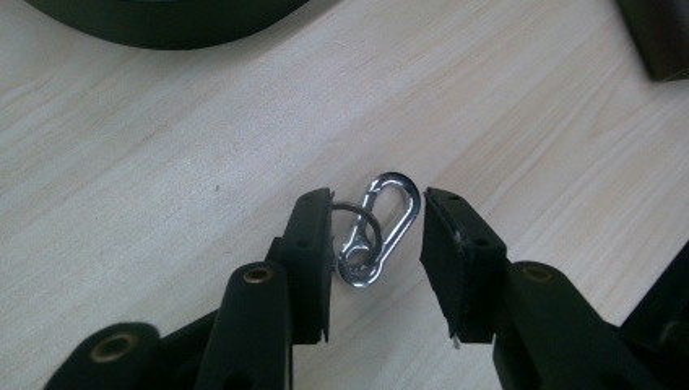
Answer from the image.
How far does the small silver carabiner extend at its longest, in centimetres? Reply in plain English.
The actual length of the small silver carabiner is close to 4.8 cm.
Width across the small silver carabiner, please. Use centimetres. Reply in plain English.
A gripper closing on the small silver carabiner needs an opening of about 2.0 cm.
